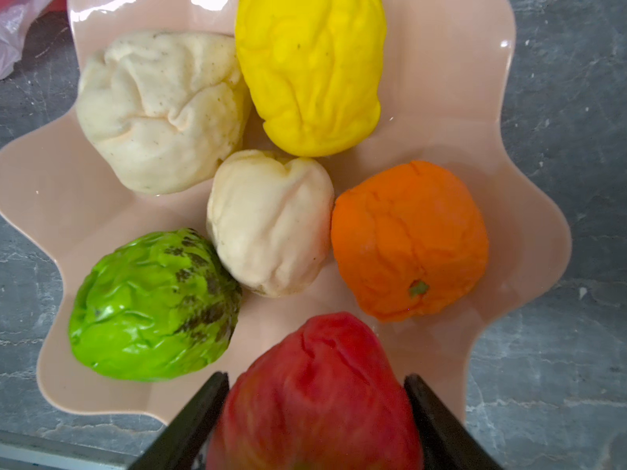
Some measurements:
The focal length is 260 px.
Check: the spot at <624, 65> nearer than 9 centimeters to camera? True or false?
false

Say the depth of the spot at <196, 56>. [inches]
4 inches

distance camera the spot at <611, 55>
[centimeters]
16 centimeters

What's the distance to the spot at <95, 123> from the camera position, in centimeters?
10 centimeters

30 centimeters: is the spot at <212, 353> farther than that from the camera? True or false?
false

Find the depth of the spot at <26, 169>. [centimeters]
13 centimeters

